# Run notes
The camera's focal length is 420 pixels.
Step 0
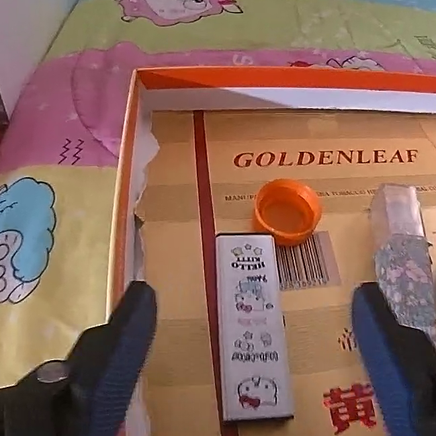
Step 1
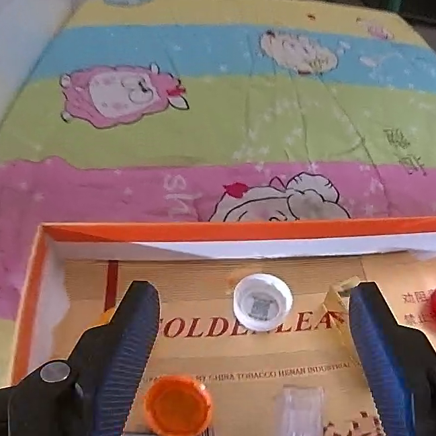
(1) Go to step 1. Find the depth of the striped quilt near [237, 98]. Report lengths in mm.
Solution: From where the picture was taken, the striped quilt near [237, 98] is about 365 millimeters away.
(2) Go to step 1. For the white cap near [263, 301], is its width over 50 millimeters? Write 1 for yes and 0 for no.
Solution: 0
